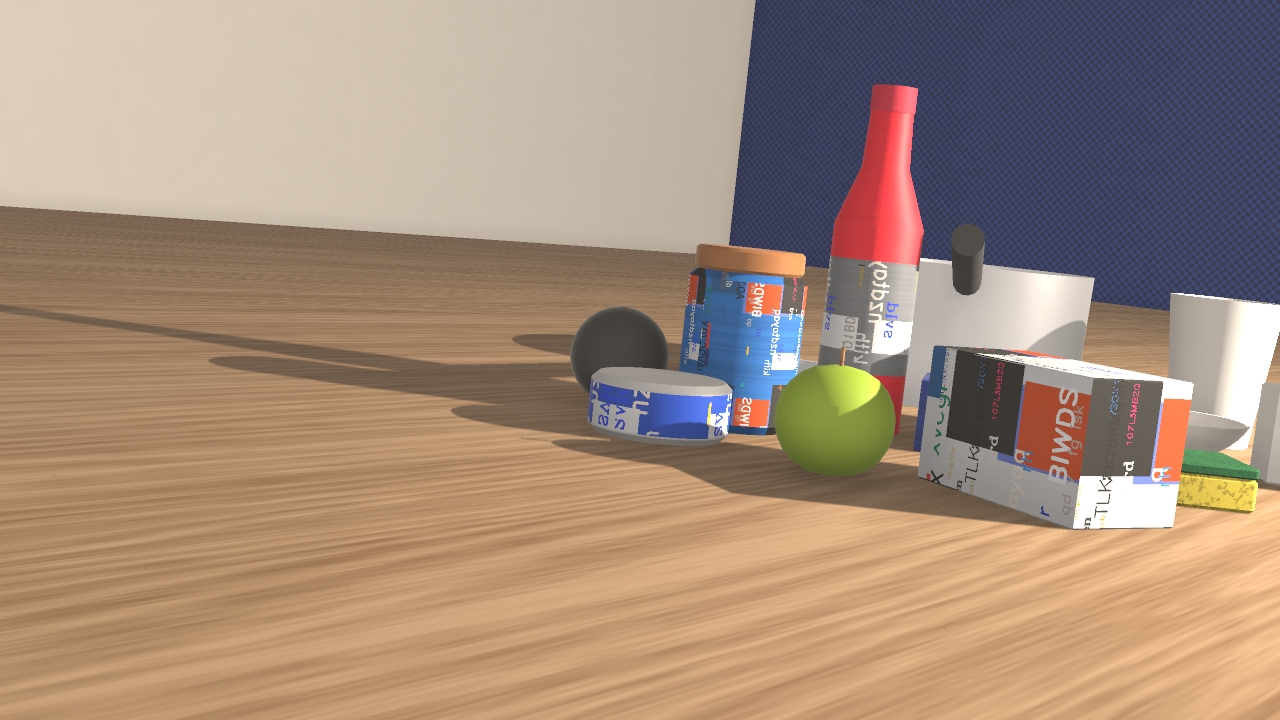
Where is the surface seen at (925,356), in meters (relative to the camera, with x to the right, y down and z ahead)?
(0.225, -0.003, 1.130)

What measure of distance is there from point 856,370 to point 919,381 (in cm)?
37.5

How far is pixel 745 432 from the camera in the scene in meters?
0.898

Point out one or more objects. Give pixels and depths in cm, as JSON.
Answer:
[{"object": "can", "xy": [659, 406], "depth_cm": 82.2}, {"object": "cup", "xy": [1223, 353], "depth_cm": 106.3}]

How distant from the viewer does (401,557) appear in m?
0.519

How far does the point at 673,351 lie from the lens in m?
1.389

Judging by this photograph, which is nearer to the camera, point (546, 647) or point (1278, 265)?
point (546, 647)

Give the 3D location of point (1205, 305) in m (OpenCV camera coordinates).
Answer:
(0.419, -0.040, 1.065)

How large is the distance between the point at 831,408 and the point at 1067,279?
453 mm

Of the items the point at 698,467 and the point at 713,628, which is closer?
the point at 713,628

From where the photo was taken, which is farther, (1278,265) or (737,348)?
(1278,265)

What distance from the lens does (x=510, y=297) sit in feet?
6.211

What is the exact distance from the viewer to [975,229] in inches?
37.37

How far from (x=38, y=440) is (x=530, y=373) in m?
0.481

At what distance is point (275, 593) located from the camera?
0.459 metres

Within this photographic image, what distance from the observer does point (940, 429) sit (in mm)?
790

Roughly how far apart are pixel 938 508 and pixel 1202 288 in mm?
3573

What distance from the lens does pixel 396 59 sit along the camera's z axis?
12.468 ft
